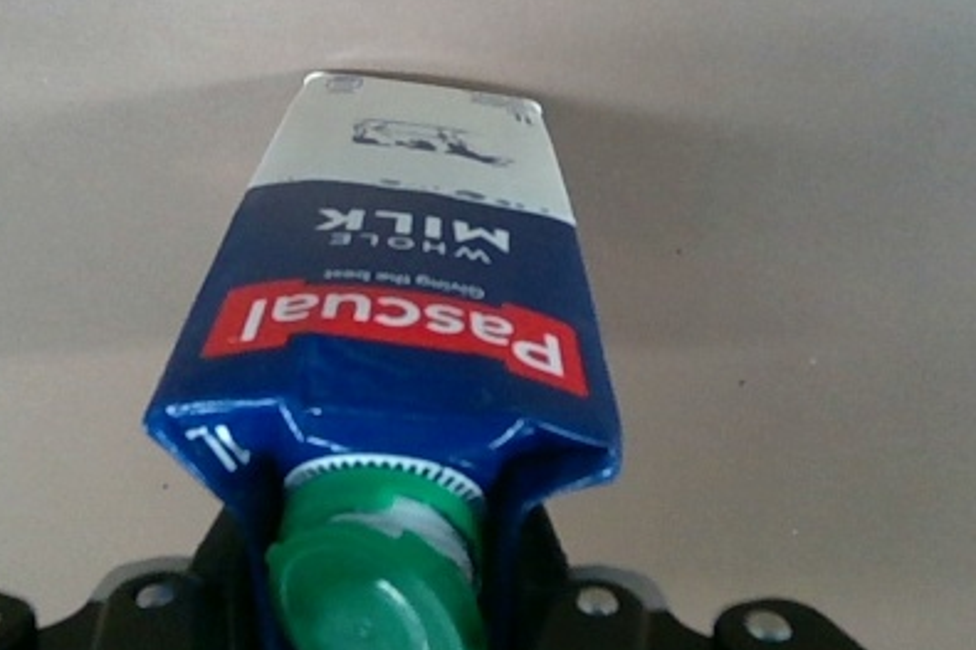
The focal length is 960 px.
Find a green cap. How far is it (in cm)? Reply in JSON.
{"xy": [369, 564], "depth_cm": 11.8}
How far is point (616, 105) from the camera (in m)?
0.316
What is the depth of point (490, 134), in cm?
24.8
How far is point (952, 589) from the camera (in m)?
0.380
